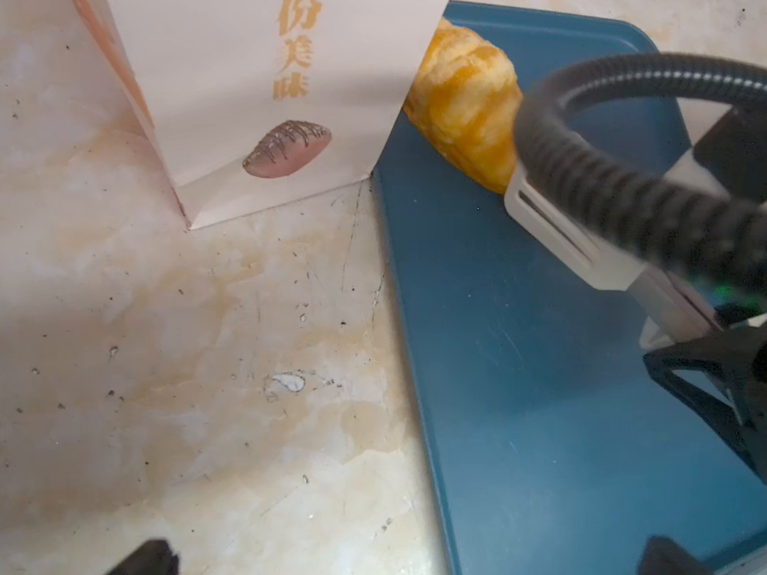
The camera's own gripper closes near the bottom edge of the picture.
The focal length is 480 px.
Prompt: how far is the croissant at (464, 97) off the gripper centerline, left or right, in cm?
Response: Maybe 3 cm right.

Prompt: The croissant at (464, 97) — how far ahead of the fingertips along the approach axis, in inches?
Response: Approximately 8 in.

